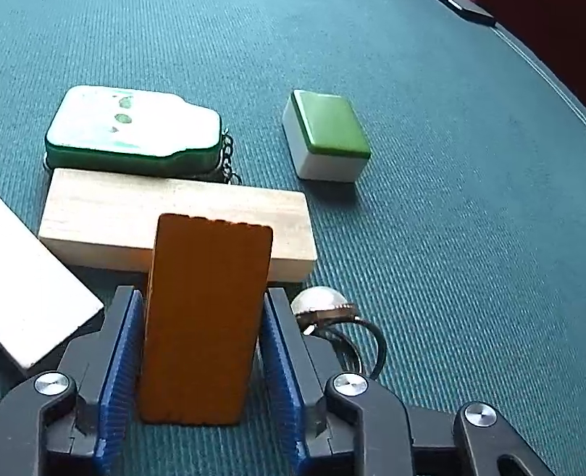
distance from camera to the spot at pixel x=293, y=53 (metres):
0.258
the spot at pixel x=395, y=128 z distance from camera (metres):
0.240
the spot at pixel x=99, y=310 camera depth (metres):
0.114
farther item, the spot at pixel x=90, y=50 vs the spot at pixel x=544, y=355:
spot at pixel x=90, y=50
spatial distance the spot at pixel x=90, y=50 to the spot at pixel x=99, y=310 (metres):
0.160
